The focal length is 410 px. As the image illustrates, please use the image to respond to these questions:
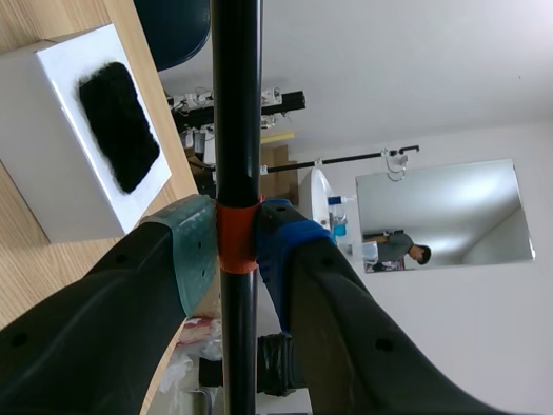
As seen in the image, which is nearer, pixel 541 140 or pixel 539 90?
pixel 539 90

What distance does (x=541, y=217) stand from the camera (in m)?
2.394

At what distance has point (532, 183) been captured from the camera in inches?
96.26

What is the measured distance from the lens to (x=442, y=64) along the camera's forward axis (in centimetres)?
192.1

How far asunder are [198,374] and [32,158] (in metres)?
2.197

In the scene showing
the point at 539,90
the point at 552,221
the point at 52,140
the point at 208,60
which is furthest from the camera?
the point at 552,221

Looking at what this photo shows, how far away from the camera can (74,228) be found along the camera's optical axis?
34.8cm

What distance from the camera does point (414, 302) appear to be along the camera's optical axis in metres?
2.467

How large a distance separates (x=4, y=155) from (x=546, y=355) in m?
2.695

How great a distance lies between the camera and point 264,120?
2077 mm

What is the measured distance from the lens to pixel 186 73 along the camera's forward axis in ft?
6.388

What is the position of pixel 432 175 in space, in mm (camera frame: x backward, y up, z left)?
(-2603, 204, -986)

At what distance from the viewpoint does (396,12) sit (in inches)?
62.73

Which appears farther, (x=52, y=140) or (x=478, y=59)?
(x=478, y=59)

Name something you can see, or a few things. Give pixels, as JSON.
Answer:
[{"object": "rod", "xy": [234, 86]}]

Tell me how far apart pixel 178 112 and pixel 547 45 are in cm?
171.6

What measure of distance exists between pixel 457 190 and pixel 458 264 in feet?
1.516

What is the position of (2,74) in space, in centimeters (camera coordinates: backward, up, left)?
(-27.6, 9.1, 18.7)
